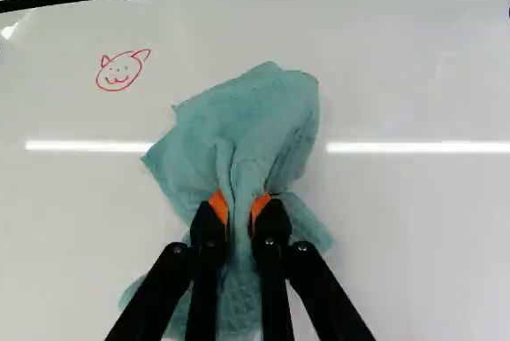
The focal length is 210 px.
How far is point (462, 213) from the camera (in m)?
0.190
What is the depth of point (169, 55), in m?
0.282
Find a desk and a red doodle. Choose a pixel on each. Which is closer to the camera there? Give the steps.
Desk: at (407, 238), depth ~ 18.7 cm
Red doodle: at (120, 71), depth ~ 28.0 cm
Comparison: 18.7 < 28.0
Answer: desk
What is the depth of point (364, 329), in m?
0.083
